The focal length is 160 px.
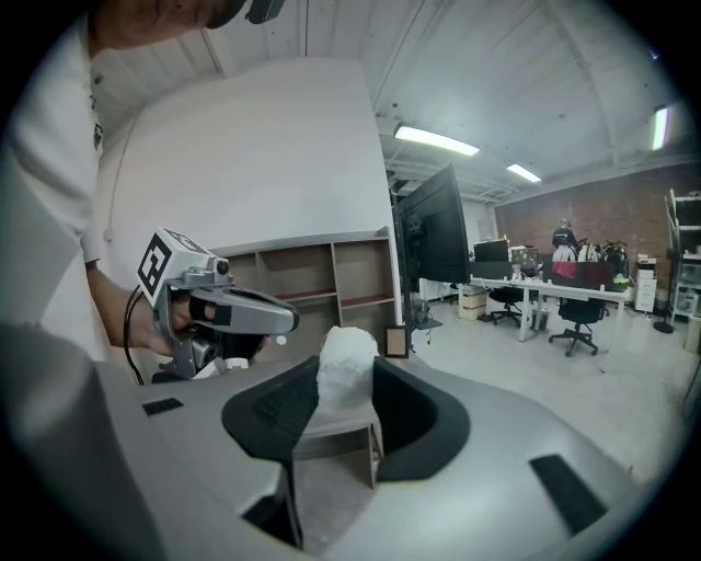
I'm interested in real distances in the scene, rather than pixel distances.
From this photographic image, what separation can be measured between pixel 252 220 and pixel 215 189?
1.025 ft

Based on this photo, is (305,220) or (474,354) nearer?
(305,220)

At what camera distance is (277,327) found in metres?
0.145

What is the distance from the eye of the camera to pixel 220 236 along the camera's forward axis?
0.693 m

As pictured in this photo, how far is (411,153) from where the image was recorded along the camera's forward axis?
2250 mm

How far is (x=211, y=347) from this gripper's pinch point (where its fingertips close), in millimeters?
179

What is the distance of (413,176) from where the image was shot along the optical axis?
2.807 m

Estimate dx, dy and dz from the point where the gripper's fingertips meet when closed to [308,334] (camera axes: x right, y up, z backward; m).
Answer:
(-0.218, -0.240, -0.690)

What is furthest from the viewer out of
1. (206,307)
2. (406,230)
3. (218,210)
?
(406,230)

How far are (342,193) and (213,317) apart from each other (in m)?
0.821

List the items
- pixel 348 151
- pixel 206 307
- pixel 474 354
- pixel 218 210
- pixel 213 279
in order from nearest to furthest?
pixel 206 307 → pixel 213 279 → pixel 218 210 → pixel 348 151 → pixel 474 354

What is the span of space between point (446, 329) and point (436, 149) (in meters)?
2.937

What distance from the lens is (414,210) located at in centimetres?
121.2

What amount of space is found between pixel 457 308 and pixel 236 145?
4.148m

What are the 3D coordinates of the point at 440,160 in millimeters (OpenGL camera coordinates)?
(1563, 2069, -2367)

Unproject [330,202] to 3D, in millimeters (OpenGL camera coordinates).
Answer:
(-114, 379, -789)

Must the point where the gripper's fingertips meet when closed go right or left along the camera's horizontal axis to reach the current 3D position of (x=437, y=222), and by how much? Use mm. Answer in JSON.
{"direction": "right", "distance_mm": 566}

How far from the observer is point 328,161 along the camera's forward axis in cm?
77.2

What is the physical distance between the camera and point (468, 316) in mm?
2563

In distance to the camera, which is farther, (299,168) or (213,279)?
(299,168)

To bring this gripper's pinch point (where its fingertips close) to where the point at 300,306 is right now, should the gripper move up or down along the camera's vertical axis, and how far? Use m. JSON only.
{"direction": "down", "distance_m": 0.090}

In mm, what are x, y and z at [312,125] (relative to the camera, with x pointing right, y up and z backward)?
(-230, 874, -739)

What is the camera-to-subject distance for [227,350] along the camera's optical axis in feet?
0.558

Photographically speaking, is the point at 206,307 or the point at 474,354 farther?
the point at 474,354

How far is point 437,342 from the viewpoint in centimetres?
206.1

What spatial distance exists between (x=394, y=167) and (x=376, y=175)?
2.056m

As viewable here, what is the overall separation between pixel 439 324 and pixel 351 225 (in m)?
1.076
